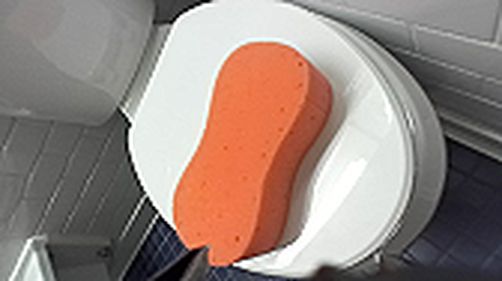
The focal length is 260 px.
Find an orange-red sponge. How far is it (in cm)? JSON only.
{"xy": [252, 150], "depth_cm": 24.5}
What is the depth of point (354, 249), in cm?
23.5
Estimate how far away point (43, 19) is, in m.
0.413
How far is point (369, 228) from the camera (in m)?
0.231
